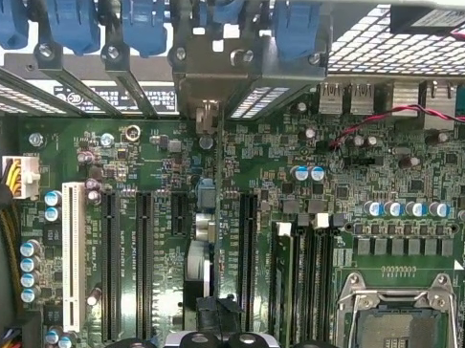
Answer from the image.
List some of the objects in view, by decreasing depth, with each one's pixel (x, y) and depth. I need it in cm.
1. black PCI slot: [315, 249], 22.6 cm
2. blue silver capacitor: [439, 209], 22.5 cm
3. black PCI slot: [144, 212], 22.4 cm
4. black RAM slot: [179, 200], 22.4 cm
5. black PCI slot: [248, 212], 22.4 cm
6. black PCI slot: [110, 210], 22.2 cm
7. blue silver capacitor: [318, 174], 22.1 cm
8. blue silver capacitor: [30, 294], 21.9 cm
9. blue silver capacitor: [29, 279], 21.8 cm
10. white PCI slot: [74, 228], 21.5 cm
11. white power connector: [28, 178], 20.5 cm
12. blue plastic clip: [295, 24], 10.1 cm

